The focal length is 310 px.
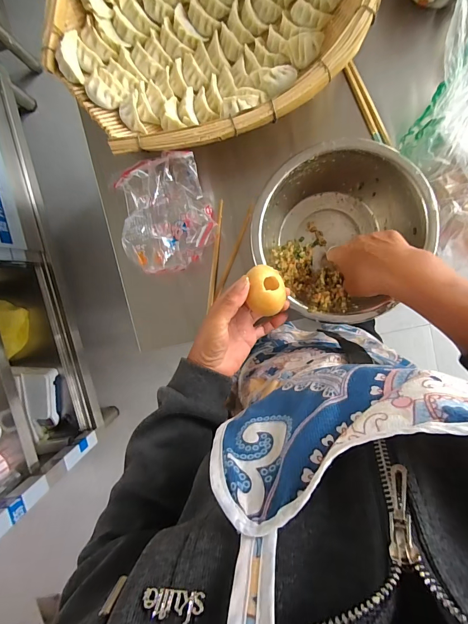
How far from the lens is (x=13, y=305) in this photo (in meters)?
1.14

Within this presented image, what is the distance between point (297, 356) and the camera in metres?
0.39

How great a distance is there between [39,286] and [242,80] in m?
1.06

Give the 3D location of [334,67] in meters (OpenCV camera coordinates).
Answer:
(0.124, -0.301, 0.386)

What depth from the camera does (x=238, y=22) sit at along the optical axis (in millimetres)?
458

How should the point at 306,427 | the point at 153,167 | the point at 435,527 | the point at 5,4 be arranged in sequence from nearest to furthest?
the point at 435,527
the point at 306,427
the point at 153,167
the point at 5,4

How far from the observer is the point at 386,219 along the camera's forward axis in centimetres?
47.4

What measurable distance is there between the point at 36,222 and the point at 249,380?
3.700 ft

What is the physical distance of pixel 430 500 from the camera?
14.7 cm

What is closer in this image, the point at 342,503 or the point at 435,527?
the point at 435,527

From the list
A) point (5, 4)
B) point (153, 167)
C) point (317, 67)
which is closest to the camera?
point (317, 67)

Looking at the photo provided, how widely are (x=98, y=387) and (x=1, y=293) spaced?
1.673 feet

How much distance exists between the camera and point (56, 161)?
1210 mm

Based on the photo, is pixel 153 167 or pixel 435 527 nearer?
pixel 435 527

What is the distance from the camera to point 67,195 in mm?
1240

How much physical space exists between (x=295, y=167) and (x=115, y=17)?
356 mm

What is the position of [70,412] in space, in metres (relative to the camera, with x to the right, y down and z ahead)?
(-0.650, 0.401, 1.246)

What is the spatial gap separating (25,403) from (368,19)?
4.591 feet

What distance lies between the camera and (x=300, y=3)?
0.42 meters

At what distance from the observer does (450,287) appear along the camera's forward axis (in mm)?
300

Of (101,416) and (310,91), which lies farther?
(101,416)

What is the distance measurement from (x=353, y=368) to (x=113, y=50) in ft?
1.82

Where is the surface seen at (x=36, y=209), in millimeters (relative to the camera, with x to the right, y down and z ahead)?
(-728, -377, 1151)
